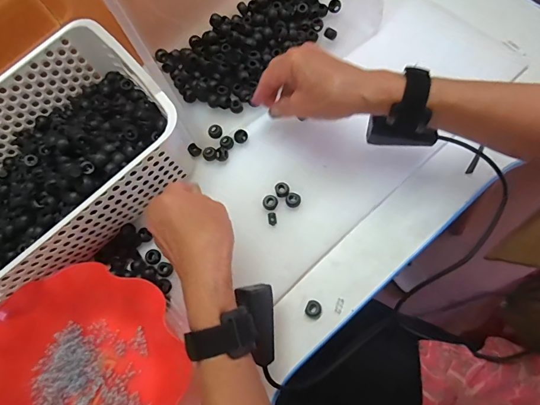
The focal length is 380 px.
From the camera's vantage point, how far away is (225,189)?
0.461 m

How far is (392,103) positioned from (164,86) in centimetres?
22.5

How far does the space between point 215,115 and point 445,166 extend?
292mm

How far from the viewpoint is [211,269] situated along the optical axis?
308mm

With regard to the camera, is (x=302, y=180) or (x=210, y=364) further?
(x=302, y=180)

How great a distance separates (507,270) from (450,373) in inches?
7.78

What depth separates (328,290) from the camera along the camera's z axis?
1.382 ft

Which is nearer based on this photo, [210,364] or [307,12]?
[210,364]

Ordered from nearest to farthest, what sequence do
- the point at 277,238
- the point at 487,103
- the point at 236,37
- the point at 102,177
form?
the point at 487,103 → the point at 102,177 → the point at 277,238 → the point at 236,37

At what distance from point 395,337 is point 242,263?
215 mm

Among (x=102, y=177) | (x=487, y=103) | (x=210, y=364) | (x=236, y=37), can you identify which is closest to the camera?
(x=210, y=364)

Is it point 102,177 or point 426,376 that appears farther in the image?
point 426,376

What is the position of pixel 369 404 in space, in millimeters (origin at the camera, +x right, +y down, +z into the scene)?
(125, 256, 480)

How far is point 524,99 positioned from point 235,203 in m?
0.301

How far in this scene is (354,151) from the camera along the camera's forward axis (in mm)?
460

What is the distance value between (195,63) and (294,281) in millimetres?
314

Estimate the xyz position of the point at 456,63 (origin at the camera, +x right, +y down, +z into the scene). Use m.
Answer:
(0.252, -0.188, 0.514)

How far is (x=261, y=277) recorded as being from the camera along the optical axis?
0.417 meters

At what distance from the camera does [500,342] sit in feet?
1.576

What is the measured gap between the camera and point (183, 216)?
0.329 m

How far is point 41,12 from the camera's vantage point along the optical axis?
42.2 centimetres

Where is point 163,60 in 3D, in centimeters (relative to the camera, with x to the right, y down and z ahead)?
(-14.4, -19.2, 51.2)

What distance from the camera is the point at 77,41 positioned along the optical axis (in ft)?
1.485
